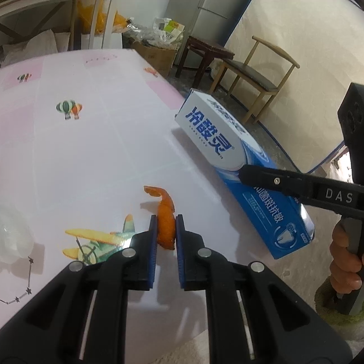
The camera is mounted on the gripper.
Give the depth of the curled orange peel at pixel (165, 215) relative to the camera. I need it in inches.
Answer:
Approximately 4.7 inches.
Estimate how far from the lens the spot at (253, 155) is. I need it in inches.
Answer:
Approximately 5.8 inches.
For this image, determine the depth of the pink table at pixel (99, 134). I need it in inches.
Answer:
Approximately 7.2 inches.
